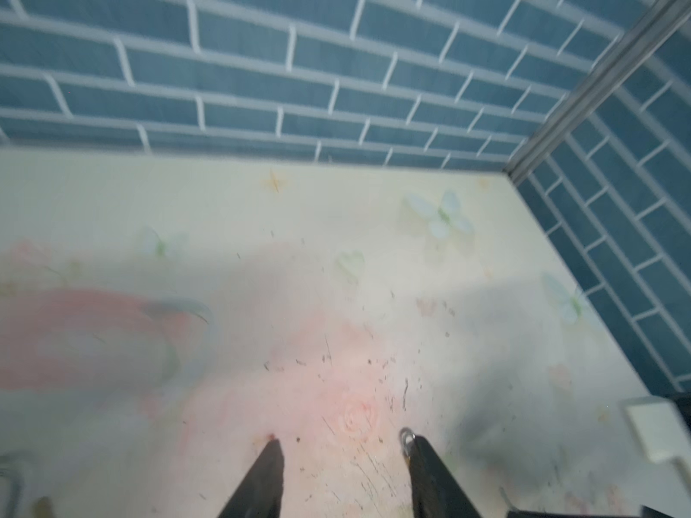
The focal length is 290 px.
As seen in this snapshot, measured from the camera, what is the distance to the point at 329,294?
1.026ft

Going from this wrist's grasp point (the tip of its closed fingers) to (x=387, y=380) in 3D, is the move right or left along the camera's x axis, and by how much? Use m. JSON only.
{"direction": "right", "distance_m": 0.043}

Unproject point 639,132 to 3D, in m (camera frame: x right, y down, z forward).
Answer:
(0.446, -0.177, 0.458)

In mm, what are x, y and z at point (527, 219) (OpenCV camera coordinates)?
(325, -63, 526)

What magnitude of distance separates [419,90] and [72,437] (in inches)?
19.21

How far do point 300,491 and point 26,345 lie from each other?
227 millimetres

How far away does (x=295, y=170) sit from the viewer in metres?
0.393

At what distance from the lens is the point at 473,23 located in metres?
0.363

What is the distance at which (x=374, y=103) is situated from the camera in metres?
0.409

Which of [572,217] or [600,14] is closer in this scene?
[600,14]

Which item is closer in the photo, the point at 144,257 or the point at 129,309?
the point at 129,309

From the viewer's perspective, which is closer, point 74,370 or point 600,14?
point 74,370

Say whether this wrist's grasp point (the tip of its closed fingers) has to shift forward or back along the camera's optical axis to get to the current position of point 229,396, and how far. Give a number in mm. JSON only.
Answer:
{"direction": "forward", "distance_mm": 142}

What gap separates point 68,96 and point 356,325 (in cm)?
35.9

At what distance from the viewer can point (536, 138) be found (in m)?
0.564

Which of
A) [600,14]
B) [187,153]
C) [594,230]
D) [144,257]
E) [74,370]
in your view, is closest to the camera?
[74,370]

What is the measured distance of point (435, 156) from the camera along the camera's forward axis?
0.531 meters

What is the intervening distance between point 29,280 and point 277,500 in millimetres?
284

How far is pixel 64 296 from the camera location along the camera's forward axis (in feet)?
0.761

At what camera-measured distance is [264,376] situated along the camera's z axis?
248mm

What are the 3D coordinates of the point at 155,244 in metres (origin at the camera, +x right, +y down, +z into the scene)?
(-0.182, -0.011, 0.279)

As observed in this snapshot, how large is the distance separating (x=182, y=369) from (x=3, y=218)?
7.77 inches

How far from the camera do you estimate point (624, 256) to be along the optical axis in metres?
0.474

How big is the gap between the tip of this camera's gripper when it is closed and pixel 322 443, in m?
0.170

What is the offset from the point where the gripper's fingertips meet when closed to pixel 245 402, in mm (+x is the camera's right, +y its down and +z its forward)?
(-81, 53, 143)

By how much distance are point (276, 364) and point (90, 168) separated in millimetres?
265

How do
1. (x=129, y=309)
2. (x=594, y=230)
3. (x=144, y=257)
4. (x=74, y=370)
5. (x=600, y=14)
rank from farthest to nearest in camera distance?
(x=594, y=230) → (x=600, y=14) → (x=144, y=257) → (x=129, y=309) → (x=74, y=370)
